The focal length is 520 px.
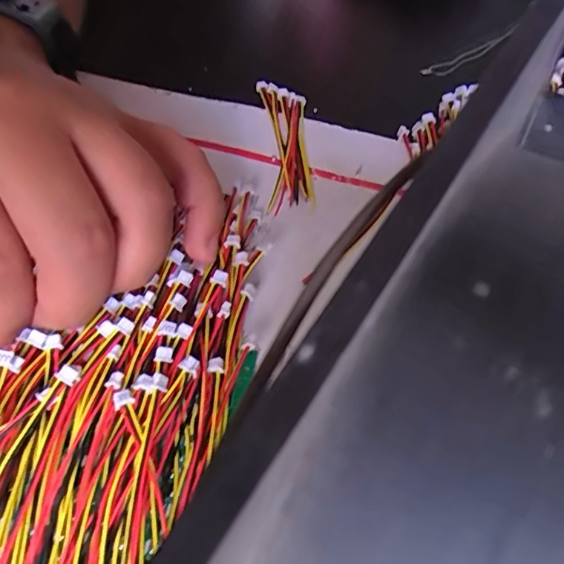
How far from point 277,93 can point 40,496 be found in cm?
19.3

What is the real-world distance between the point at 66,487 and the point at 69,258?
6.4cm

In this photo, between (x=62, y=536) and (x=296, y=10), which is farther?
(x=296, y=10)

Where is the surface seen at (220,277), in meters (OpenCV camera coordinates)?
(-0.021, -0.001, 0.173)

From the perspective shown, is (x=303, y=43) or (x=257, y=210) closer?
(x=257, y=210)

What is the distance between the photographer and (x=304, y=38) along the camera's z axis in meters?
0.52

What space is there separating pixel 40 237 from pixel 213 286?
0.06 m

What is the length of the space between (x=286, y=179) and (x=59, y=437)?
127 millimetres

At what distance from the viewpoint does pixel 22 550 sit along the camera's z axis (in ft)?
0.46

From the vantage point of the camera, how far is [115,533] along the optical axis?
0.14 m

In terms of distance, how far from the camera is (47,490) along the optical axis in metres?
0.15

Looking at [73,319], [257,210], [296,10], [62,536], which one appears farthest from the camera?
[296,10]

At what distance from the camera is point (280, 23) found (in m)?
0.52

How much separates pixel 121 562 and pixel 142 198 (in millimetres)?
100

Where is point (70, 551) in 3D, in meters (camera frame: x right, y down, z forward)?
(-0.056, 0.071, 0.138)

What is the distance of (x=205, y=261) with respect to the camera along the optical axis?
184 millimetres

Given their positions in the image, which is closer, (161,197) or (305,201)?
(161,197)

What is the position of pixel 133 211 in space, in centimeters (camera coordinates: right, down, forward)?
(-4.4, -2.1, 15.5)

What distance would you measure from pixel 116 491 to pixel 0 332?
0.191 ft

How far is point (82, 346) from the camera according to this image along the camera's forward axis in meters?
0.17

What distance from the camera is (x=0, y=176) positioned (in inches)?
5.51

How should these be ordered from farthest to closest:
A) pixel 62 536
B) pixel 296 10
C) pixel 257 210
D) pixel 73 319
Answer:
pixel 296 10
pixel 257 210
pixel 73 319
pixel 62 536

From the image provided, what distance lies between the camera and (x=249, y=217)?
20.6 cm
